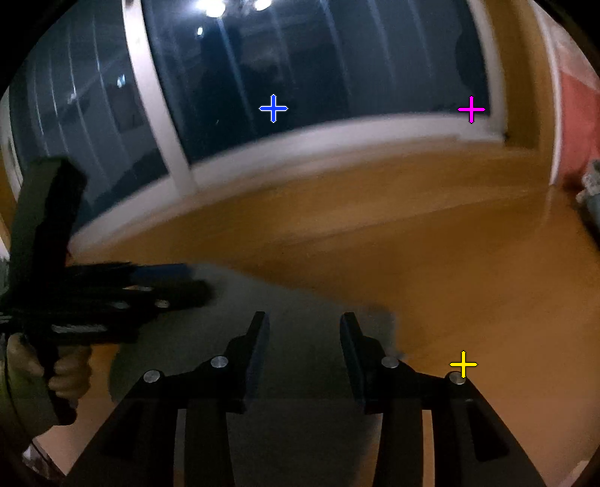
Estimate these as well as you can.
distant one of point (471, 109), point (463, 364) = point (471, 109)
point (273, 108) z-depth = 304 mm
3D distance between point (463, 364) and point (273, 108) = 410 mm
